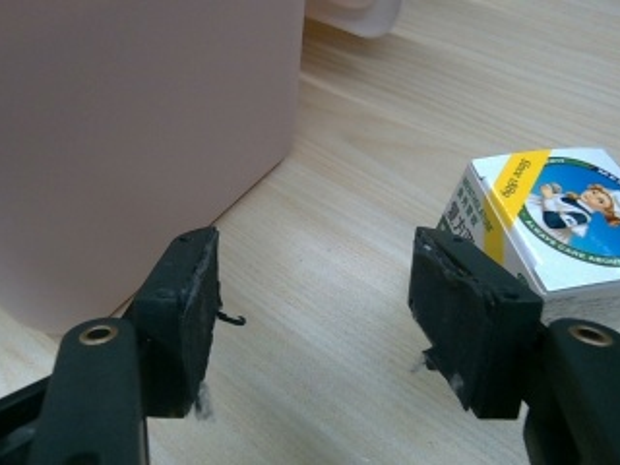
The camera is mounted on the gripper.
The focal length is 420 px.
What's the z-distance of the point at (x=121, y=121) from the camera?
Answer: It's 4.4 inches away.
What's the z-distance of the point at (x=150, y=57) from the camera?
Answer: It's 4.3 inches away.
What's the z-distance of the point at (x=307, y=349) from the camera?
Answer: It's 6.1 inches away.
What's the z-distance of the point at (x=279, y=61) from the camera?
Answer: It's 6.3 inches away.
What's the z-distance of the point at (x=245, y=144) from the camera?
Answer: It's 6.8 inches away.
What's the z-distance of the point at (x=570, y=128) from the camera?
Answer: It's 9.5 inches away.
